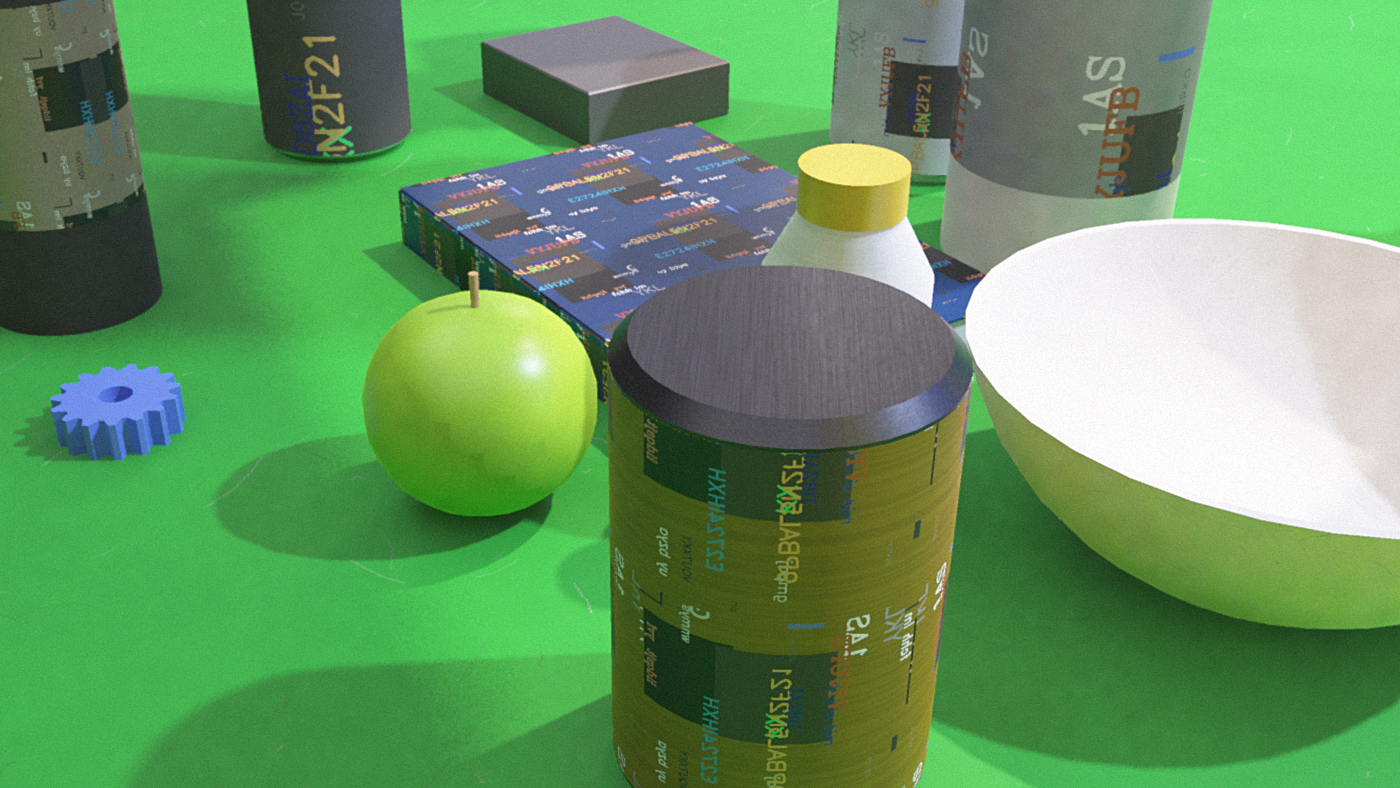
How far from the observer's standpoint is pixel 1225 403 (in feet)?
1.59

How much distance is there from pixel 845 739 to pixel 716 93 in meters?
0.47

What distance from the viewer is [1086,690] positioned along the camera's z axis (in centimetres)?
38.3

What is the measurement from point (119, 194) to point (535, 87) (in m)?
0.24

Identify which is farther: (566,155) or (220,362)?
(566,155)

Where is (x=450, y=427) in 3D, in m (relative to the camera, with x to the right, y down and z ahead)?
(-0.066, 0.009, 0.408)

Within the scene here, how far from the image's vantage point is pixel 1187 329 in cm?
48.9

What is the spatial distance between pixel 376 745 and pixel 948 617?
15.1 centimetres

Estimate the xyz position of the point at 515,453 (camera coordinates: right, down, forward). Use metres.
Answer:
(-0.050, 0.016, 0.413)

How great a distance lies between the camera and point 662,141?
644mm

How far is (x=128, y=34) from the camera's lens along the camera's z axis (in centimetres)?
83.7

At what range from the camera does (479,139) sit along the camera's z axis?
2.324 feet

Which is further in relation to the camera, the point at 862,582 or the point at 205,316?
the point at 205,316

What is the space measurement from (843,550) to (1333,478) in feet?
0.77

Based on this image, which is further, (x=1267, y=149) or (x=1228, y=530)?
(x=1267, y=149)

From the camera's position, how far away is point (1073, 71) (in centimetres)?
53.4

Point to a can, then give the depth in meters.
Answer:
[780, 528], 0.288 meters

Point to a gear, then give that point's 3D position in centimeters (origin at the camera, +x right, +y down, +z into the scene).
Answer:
(118,412), at (-17.7, 0.6, 46.7)

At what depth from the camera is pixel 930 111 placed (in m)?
0.65
